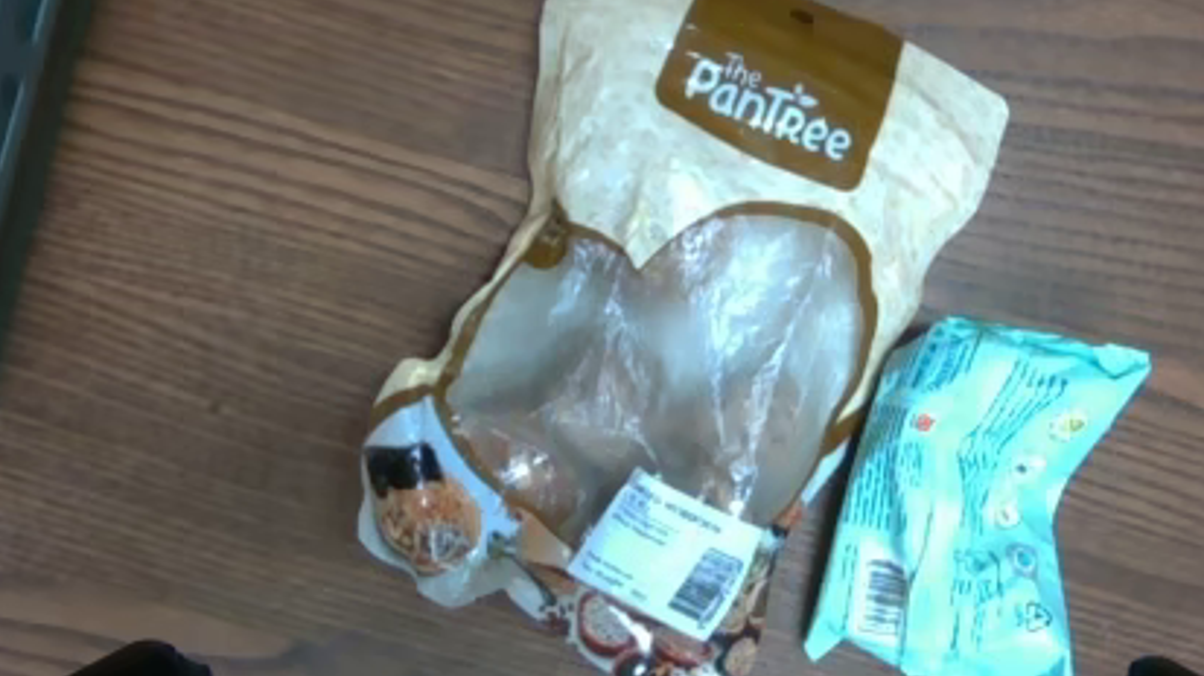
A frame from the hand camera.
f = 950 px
Sliding the brown Pantree pouch straight sideways in the image until it meets the teal packet near x=1004, y=394, which direction would it travel: right or left?
Answer:
right
Which way would a fan aimed from the brown Pantree pouch at the teal packet near x=1004, y=394 push the air, right or left as seen by the camera?
Answer:
right
